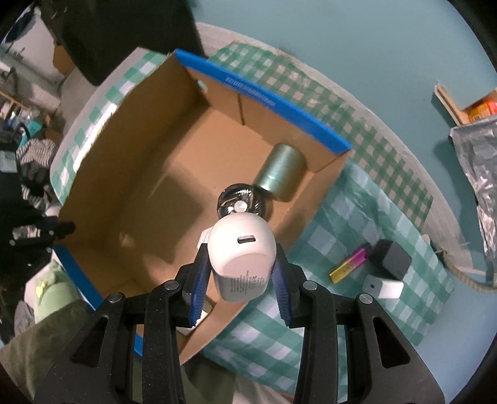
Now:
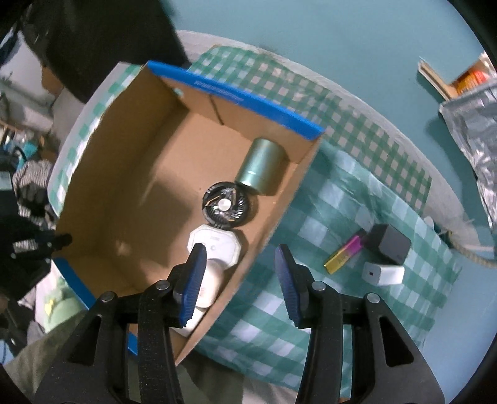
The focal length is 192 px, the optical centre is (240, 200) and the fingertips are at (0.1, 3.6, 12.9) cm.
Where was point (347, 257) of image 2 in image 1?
[351, 268]
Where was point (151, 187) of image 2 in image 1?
[162, 181]
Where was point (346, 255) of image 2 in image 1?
[350, 266]
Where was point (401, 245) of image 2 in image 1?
[402, 261]
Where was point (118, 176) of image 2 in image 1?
[128, 166]
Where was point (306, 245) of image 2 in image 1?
[314, 253]
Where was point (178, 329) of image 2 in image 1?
[181, 329]
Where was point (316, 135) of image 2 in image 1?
[343, 150]
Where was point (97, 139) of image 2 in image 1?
[112, 126]
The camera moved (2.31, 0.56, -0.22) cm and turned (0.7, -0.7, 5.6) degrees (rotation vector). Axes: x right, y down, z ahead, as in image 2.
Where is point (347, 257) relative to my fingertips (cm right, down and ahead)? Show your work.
Same point in image 1: (351, 268)
Lens distortion: too large to triangulate
Depth by eye: about 23.2 cm
Right of the camera: about 15.1 cm
Down from the camera: about 8.0 cm
From the fingertips = (right, down, depth) - fingertips = (15.1, 8.0, 23.2) - (0.1, 3.6, 12.9) = (15.0, 4.4, 10.3) cm
If I closed now, would that point be between the fingertips? no
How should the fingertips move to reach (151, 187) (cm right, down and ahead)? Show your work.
Same point in image 1: (162, 181)
Lens distortion: too large to triangulate
Depth by eye: about 27.3 cm
Right of the camera: about -13.7 cm
Down from the camera: about -2.0 cm
From the fingertips = (right, down, depth) - fingertips = (-13.7, -2.0, 27.3) - (0.1, 3.6, 12.9) = (-13.8, -5.6, 14.4) cm
If I closed now, would that point be between the fingertips? no
